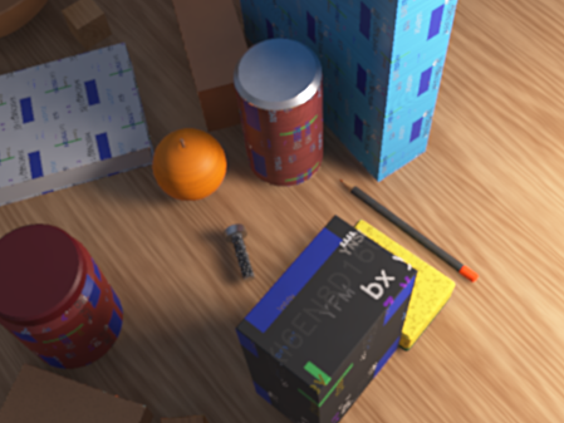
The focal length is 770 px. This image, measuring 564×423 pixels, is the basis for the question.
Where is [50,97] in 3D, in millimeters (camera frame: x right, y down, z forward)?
(-210, -104, 694)

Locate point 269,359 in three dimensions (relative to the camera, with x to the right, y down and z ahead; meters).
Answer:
(-0.008, 0.088, 0.453)

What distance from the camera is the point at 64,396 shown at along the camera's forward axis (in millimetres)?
561

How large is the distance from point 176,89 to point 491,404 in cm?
39.2

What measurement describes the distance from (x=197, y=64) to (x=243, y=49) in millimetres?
41

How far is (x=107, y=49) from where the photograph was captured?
0.716 m

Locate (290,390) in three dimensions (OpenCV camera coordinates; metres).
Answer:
(0.005, 0.113, 0.482)

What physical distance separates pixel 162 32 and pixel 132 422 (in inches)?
15.33

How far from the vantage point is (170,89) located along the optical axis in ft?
2.376

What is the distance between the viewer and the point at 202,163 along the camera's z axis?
2.046ft

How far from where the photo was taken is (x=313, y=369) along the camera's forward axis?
438 millimetres

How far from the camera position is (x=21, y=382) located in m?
0.568

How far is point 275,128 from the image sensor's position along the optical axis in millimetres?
585

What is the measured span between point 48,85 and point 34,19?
0.377 feet

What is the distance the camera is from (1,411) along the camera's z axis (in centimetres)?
55.8

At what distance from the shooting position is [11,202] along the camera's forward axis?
67.6 centimetres
